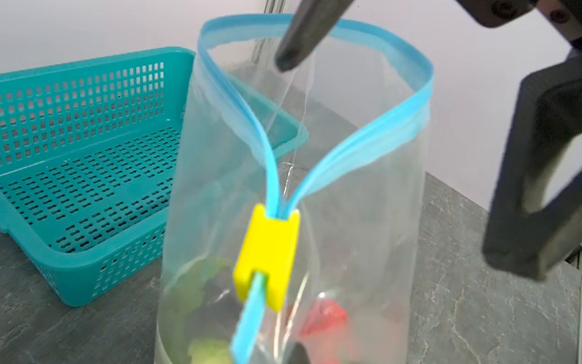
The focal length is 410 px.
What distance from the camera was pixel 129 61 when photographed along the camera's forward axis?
1.763ft

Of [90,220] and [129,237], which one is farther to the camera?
[90,220]

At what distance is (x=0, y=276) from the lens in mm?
377

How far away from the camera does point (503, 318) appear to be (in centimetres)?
55.8

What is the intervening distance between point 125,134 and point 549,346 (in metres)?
0.609

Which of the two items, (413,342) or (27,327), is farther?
(413,342)

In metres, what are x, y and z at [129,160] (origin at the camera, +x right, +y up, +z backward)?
(-0.218, 0.029, -0.541)

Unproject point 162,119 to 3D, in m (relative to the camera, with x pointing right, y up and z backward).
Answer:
(-0.201, 0.093, -0.621)

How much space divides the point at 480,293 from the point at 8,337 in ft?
1.770

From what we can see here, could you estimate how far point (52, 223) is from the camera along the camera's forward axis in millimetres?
434

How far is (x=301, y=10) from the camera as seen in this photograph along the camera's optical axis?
0.290 feet

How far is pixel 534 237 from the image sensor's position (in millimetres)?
98

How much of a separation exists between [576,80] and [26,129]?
0.516 m

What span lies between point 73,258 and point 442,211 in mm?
573

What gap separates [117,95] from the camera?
54.3cm

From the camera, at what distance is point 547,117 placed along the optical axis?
130mm
